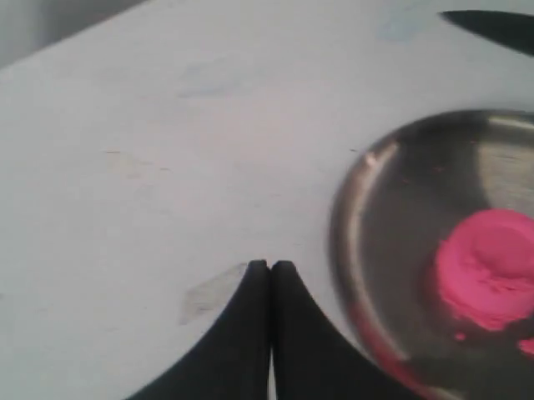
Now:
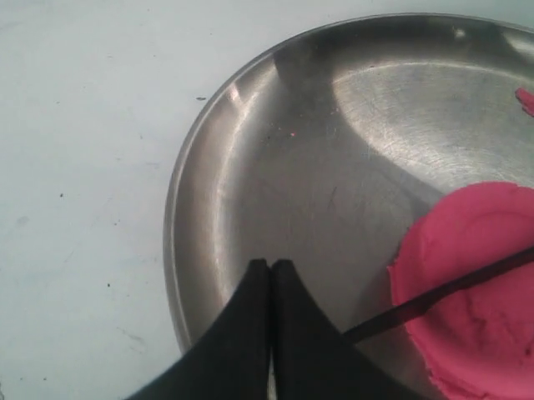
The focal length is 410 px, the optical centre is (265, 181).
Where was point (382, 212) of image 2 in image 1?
[440, 234]
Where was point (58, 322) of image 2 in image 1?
[270, 254]
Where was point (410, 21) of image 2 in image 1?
[491, 115]
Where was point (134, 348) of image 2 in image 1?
[302, 272]
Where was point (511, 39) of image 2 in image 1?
out of view
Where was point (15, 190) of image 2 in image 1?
[248, 189]
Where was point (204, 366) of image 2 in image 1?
on the gripper
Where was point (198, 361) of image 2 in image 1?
on the gripper
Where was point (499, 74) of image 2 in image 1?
out of view
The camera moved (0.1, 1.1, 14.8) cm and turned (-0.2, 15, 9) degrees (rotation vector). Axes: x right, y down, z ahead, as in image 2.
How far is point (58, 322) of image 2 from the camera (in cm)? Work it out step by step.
Same point in image 1: (270, 254)
Lens distortion: small
Without the rotation = (270, 254) rotated by (0.2, -15, -9) degrees = (173, 261)
Shift in x = 173 - 58 = 115 px
Pixels from centre = 173 - 265 = -92 px
Depth = (focal length · move right - pixels from centre · move ahead) / shift = (410 · 0.1 - (-92) · 14.8) / 115 = (41 - (-1361.6)) / 115 = 1402.6 / 115 = 12.2 cm
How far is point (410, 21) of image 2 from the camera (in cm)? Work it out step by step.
Same point in image 1: (491, 115)
Lens distortion: small
Without the rotation = (491, 115) rotated by (0.2, -15, -9) degrees = (355, 97)
Shift in y = 97 - 21 = 76 px
Pixels from centre = 97 - 181 = -84 px
Depth = (focal length · move down - pixels from centre · move ahead) / shift = (410 · 1.1 - (-84) · 14.8) / 76 = (451 - (-1243.2)) / 76 = 1694.2 / 76 = 22.3 cm
